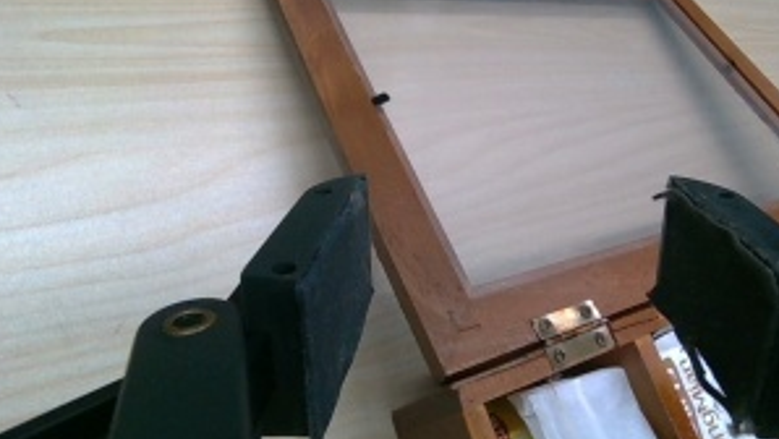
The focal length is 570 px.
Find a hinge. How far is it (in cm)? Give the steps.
Location: (573, 327)
Edge pixels: (563, 310), (583, 358)
Apparent size = √((583 - 563)² + (358 - 310)²) = 52 px
Physical size ≈ 1.5 cm
Depth = focal length · physical size / apparent size = 570 · 1.5 / 52 = 16.4 cm
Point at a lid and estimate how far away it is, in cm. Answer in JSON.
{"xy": [534, 84], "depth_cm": 28.4}
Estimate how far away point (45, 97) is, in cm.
18.1
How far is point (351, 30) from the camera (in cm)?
25.0
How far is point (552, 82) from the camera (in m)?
0.291
